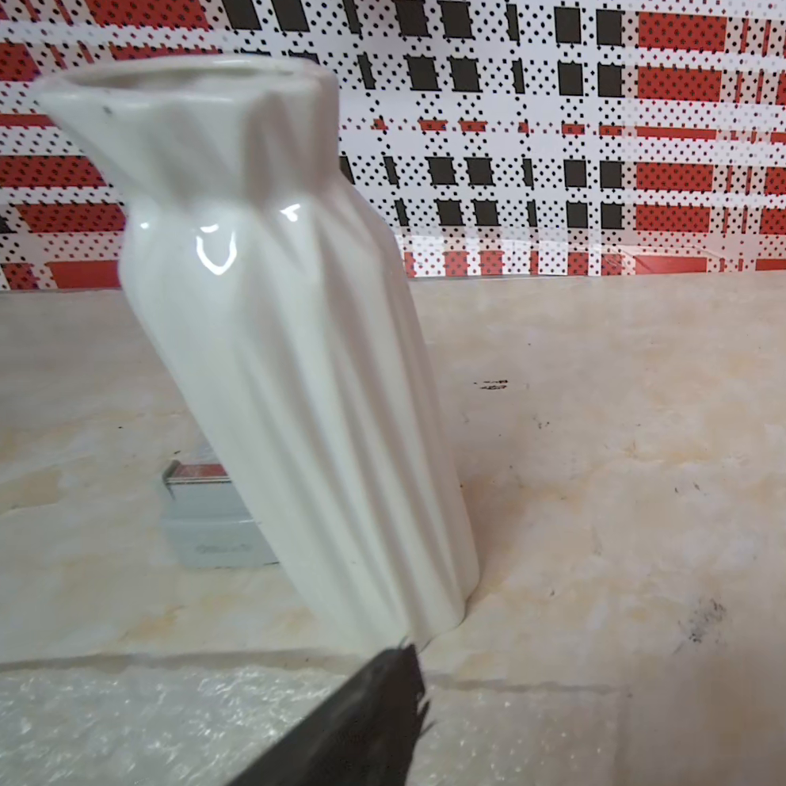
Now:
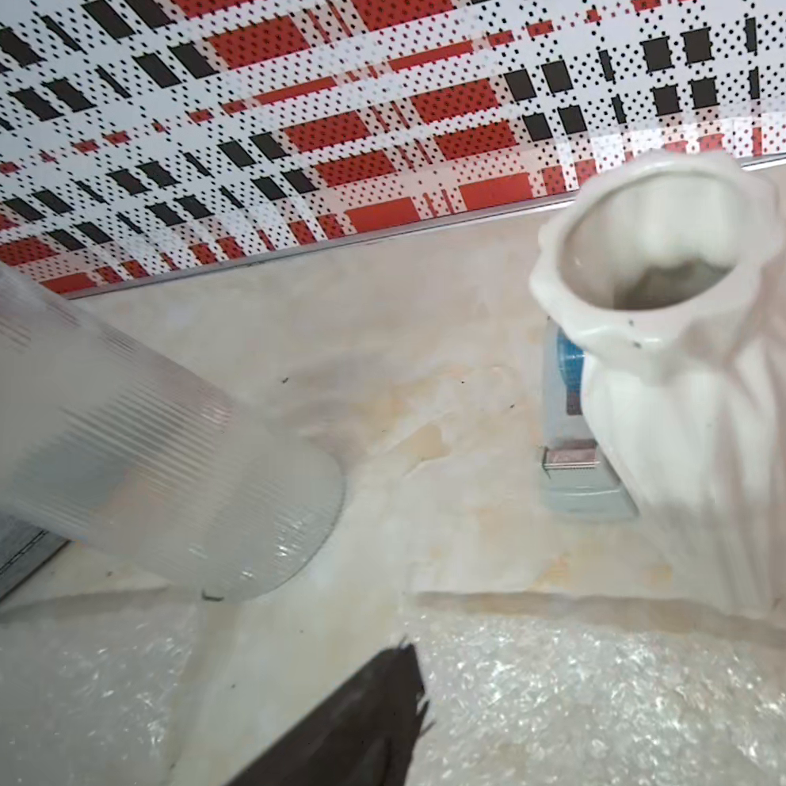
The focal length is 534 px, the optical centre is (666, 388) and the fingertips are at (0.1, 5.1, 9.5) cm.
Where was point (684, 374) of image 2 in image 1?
[202, 198]
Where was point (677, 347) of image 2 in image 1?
[163, 131]
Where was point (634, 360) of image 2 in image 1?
[119, 144]
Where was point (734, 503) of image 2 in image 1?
[289, 393]
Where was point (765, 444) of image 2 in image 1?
[310, 305]
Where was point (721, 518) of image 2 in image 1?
[276, 416]
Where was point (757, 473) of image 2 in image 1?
[307, 347]
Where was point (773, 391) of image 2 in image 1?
[320, 254]
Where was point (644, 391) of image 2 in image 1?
[161, 217]
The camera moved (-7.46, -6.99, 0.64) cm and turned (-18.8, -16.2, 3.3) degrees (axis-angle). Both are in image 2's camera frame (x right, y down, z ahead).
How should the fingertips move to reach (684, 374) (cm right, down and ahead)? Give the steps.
Match in image 1: (202, 198)
Lens distortion: small
With the camera's turn undone = (202, 198) rotated by (18.8, 16.2, -3.3) degrees = (356, 54)
Shift in x = 356 - 684 = -328 px
Pixels from centre = 356 - 666 = -310 px
Depth = (focal length * move right - pixels from centre * move ahead) / shift = (534 * (-7.46) - (-310) * 0.64) / (-328) = (-3983.64 - (-198.4)) / (-328) = -3785.24 / (-328) = 11.5 cm
Right of the camera = (x - centre x) * depth / focal length = (684 - 666) * 11.5 / 534 = 0.4 cm
Down from the camera = (y - centre y) * depth / focal length = (374 - 388) * 11.5 / 534 = -0.3 cm
From the fingertips = (right, down, depth) - fingertips = (0.4, -0.3, 11.5) - (0.1, 5.1, 9.5) = (0.3, -5.4, 2.0) cm
Would the fingertips close on that exact spot? no
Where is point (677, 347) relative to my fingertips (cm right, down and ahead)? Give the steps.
Match in image 1: (163, 131)
Lens distortion: small
With the camera's turn undone = (163, 131) rotated by (18.8, 16.2, -3.3) degrees = (308, -14)
Shift in x = 308 - 677 = -369 px
Pixels from centre = 308 - 666 = -358 px
Depth = (focal length * move right - pixels from centre * move ahead) / shift = (534 * (-7.46) - (-358) * 0.64) / (-369) = (-3983.64 - (-229.12)) / (-369) = -3754.52 / (-369) = 10.2 cm
Right of the camera = (x - centre x) * depth / focal length = (677 - 666) * 10.2 / 534 = 0.2 cm
Down from the camera = (y - centre y) * depth / focal length = (347 - 388) * 10.2 / 534 = -0.8 cm
From the fingertips = (right, down, depth) - fingertips = (0.2, -0.8, 10.2) - (0.1, 5.1, 9.5) = (0.1, -5.9, 0.7) cm
Would the fingertips close on that exact spot? no
